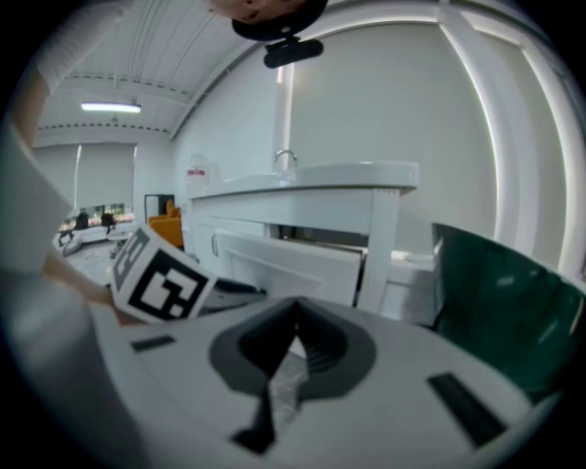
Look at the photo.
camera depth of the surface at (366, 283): 27 cm
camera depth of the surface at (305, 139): 95 cm
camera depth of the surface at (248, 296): 18 cm
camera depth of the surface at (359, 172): 25 cm
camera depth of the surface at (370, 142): 74 cm
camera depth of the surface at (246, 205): 43 cm
